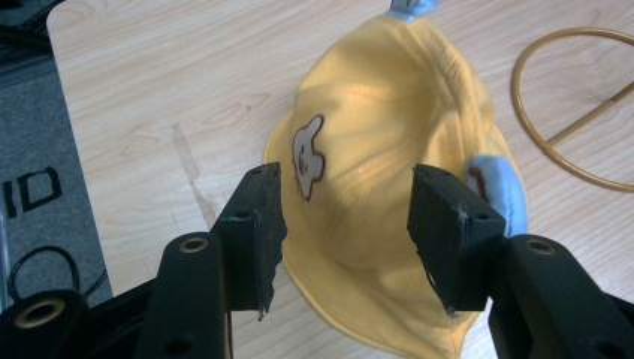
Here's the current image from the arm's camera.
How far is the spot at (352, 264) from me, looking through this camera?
Estimated at 175 mm.
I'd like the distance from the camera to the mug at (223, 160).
I can't find the mug in this picture.
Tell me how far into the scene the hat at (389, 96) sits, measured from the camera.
Somewhere near 168 mm.
